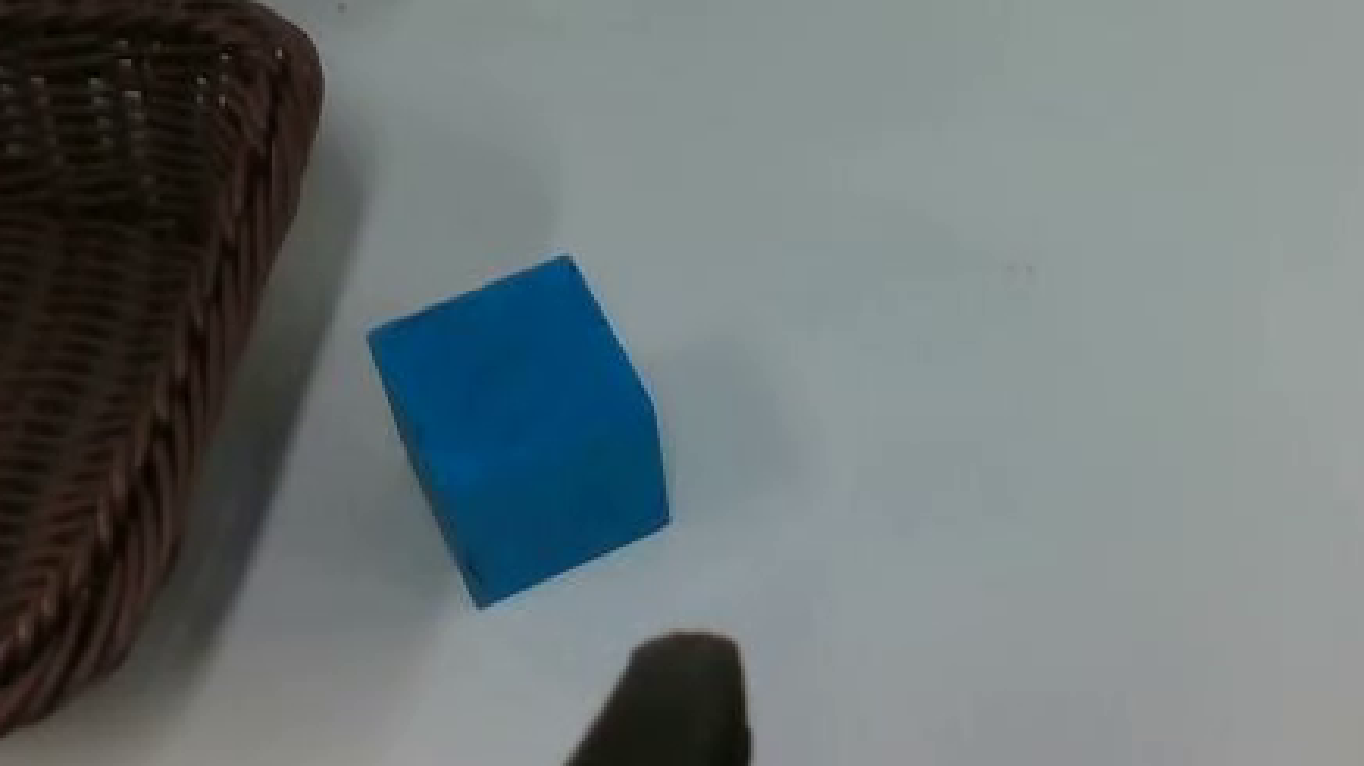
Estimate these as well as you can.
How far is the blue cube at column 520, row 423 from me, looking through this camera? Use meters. The depth is 0.41 m.
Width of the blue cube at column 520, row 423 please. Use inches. About 2 in, judging by the image.
